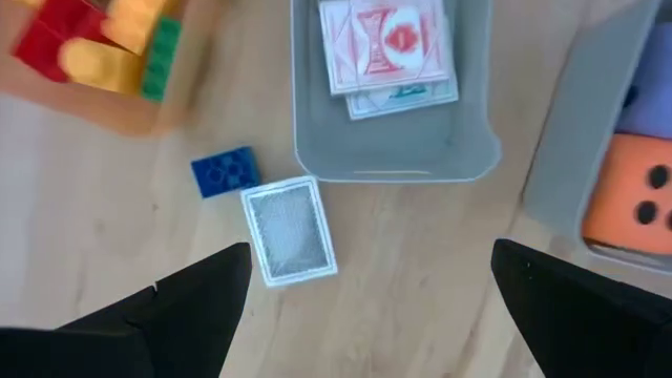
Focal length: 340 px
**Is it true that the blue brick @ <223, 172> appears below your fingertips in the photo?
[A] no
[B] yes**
A

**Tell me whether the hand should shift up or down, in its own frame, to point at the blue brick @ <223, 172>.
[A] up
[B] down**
B

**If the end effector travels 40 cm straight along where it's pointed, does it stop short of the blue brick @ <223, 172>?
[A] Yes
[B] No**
B

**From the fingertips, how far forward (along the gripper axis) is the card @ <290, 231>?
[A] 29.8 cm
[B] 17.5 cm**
B

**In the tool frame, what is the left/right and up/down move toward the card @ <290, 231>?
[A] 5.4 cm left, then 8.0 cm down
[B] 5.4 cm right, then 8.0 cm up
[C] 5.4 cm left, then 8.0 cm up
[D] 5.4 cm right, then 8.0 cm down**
A

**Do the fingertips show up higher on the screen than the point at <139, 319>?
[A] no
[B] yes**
B

